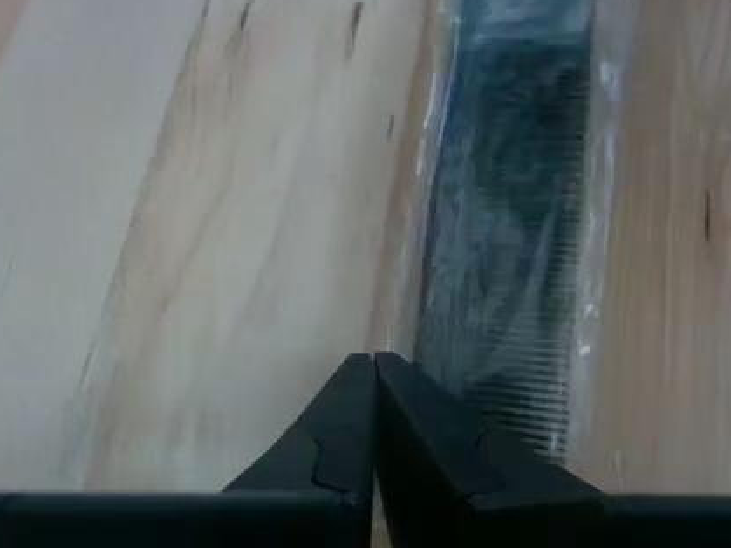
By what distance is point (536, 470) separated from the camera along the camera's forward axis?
67 millimetres

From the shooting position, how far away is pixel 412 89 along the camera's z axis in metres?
0.131

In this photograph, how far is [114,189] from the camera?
12.0cm

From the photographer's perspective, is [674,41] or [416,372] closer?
[416,372]

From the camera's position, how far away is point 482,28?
0.136 metres

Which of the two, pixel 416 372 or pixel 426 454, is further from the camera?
pixel 416 372

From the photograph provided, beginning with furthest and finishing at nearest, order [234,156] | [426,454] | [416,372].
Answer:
[234,156] → [416,372] → [426,454]

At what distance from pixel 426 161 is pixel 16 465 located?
10.3 cm

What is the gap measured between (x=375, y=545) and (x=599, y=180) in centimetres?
8.8

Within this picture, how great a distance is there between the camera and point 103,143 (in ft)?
0.405

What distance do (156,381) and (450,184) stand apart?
0.074 meters

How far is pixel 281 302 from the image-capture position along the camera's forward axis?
4.52 inches

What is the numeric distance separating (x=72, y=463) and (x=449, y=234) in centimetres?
8.8

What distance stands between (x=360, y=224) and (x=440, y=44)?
0.049 meters

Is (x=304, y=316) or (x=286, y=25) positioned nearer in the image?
(x=304, y=316)

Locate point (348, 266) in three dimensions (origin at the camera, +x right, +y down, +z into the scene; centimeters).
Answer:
(-0.4, -0.2, 11.8)

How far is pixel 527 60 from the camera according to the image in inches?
5.29

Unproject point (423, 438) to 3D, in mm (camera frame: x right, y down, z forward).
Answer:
(7, 21, 74)

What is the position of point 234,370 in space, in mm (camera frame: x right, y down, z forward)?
(-26, 19, 110)

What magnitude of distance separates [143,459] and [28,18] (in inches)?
4.31

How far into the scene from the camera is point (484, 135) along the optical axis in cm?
12.8

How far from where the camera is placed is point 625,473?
10.8cm

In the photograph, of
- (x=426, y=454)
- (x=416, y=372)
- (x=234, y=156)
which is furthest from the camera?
(x=234, y=156)
